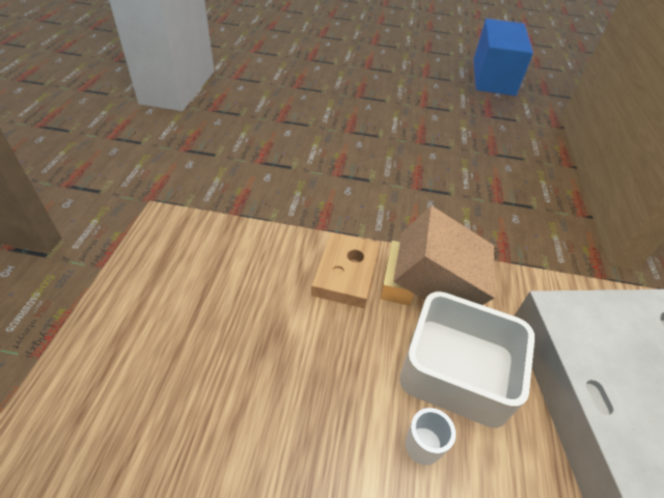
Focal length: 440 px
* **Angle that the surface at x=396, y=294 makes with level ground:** 90°
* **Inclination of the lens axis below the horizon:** 47°
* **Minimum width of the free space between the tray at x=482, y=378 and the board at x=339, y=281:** 0.052 metres
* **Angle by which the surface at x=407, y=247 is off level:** 64°
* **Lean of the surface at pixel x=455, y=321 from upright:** 0°
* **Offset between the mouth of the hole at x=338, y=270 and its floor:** 0.004 metres
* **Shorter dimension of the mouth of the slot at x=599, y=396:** 0.014 metres
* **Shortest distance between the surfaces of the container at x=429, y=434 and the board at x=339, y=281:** 0.119 metres
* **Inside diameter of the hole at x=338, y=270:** 0.012 metres
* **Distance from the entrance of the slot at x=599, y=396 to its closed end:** 0.007 metres
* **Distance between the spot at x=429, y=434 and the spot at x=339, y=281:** 0.158 metres
